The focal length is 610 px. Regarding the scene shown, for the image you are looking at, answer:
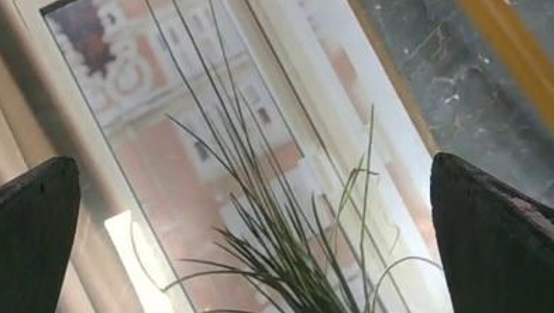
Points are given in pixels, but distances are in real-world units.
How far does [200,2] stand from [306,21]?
0.216 ft

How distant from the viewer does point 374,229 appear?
37.8 centimetres

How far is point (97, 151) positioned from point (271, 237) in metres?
0.114

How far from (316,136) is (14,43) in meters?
0.187

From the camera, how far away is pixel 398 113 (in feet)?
1.244

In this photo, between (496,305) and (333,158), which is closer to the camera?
(496,305)

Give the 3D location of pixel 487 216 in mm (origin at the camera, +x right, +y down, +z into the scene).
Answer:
(38, 11, 113)

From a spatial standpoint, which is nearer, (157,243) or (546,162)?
(157,243)

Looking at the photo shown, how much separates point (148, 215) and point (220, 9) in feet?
0.426

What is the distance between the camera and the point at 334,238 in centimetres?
37.5

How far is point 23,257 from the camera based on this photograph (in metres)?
0.113

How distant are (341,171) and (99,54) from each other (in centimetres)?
16.1

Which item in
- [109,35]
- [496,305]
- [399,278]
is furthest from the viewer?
[399,278]

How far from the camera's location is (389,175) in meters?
0.379

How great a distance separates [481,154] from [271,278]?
15.2 centimetres

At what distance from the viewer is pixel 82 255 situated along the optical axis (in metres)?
0.355

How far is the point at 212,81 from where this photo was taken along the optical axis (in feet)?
1.193

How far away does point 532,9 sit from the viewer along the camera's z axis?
0.393 m

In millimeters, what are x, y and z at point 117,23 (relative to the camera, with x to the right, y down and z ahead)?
(-96, -80, 355)

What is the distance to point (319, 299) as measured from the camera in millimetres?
374

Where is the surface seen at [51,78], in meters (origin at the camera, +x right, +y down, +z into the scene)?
(-0.133, -0.046, 0.351)

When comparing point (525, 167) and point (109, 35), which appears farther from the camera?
point (525, 167)

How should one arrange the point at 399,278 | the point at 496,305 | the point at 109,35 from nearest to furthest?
the point at 496,305, the point at 109,35, the point at 399,278
